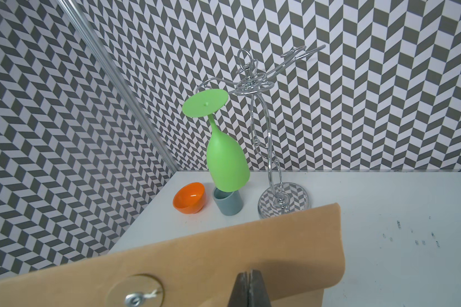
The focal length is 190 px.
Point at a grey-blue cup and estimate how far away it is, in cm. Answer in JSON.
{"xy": [228, 200], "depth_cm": 53.0}
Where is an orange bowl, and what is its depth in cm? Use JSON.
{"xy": [194, 191], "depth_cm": 69.5}
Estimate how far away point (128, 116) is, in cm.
72.0
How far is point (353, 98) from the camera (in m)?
0.429
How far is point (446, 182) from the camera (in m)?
0.435
